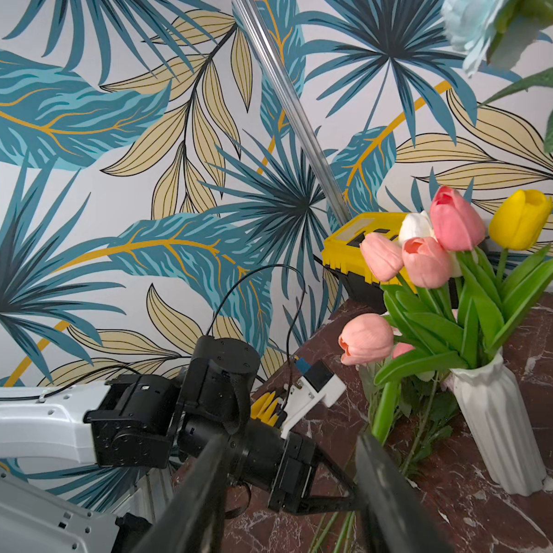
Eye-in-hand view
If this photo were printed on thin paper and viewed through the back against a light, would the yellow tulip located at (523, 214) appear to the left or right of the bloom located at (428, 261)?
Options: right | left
left
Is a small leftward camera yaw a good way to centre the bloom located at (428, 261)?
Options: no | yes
no
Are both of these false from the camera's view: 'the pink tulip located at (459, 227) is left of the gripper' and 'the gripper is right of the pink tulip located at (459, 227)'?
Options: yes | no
yes
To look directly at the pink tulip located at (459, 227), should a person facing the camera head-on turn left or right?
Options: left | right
left
